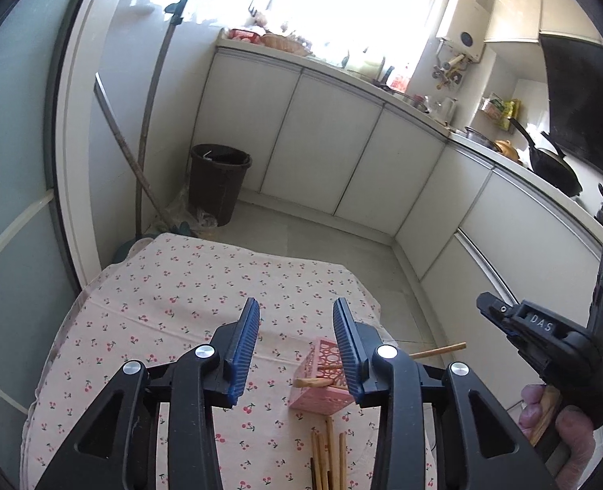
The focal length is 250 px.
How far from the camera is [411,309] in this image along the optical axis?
1043 mm

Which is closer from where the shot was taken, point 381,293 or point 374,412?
point 374,412

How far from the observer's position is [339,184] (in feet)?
3.951

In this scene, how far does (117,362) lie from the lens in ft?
0.821

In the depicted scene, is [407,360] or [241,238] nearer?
[407,360]

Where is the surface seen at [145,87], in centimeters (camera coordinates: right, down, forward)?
(-42.3, -42.9, 47.1)

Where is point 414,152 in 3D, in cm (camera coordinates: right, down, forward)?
(56.9, -46.8, 109.8)

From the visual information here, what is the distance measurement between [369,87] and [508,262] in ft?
2.964

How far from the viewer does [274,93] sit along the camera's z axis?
932 millimetres

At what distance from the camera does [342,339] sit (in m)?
0.096

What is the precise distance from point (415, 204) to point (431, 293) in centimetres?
52.1

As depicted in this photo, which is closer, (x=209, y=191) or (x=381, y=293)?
(x=209, y=191)

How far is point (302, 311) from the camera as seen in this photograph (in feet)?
1.521

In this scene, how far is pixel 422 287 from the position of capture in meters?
1.055

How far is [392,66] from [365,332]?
1.724 m

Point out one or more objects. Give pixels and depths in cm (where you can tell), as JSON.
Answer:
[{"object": "cherry-print cloth", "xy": [157, 304], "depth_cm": 36.0}, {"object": "wok", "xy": [551, 167]}, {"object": "pink lattice basket", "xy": [320, 400], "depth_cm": 27.2}, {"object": "dark bin", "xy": [218, 183], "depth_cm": 88.1}]

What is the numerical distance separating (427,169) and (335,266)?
908 millimetres

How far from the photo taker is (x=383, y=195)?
1241mm
